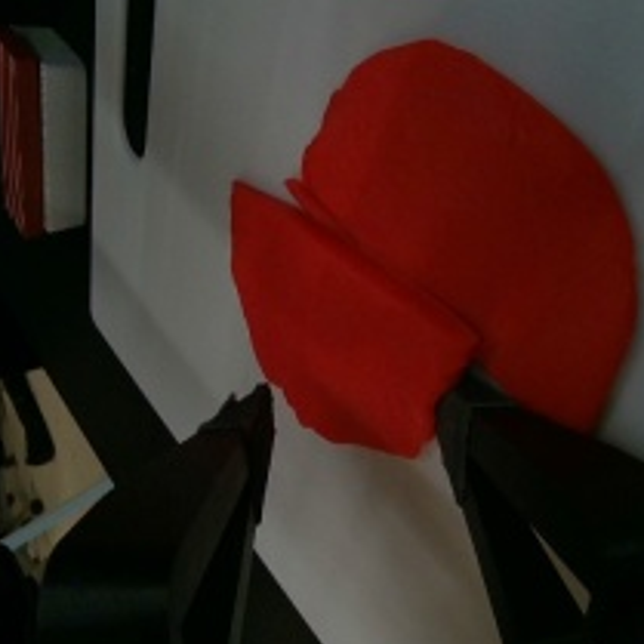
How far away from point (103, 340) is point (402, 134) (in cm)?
25.3

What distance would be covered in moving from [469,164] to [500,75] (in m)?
0.017

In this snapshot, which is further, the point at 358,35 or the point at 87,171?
the point at 87,171

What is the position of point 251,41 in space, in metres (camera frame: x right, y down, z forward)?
(-0.025, -0.074, 0.174)

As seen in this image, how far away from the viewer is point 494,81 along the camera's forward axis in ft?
0.383

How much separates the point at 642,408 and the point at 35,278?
1.323 feet

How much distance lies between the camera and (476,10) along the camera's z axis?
0.394 ft

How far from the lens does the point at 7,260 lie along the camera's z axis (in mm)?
417

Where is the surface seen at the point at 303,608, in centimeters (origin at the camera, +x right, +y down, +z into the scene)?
(-0.9, 10.2, 22.7)

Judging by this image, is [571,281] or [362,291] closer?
[571,281]

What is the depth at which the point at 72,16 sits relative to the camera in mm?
260

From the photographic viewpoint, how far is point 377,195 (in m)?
0.143

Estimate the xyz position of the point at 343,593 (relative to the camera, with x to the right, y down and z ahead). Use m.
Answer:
(0.009, 0.087, 0.204)

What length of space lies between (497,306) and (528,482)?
41mm

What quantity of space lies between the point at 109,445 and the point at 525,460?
326 mm

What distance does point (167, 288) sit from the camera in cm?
24.7

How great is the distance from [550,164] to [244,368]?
14.3cm

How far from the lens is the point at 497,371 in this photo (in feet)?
0.421

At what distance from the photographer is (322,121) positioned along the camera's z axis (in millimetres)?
159

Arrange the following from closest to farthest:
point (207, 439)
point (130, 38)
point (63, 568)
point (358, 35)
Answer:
point (63, 568)
point (207, 439)
point (358, 35)
point (130, 38)

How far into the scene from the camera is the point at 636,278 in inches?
4.17

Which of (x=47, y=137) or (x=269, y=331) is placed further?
(x=47, y=137)

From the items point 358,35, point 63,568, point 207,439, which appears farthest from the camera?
point 358,35
